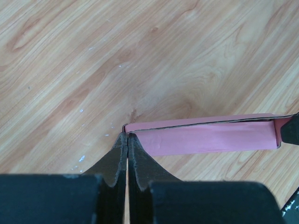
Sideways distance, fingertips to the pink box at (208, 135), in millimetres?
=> right: 61 mm
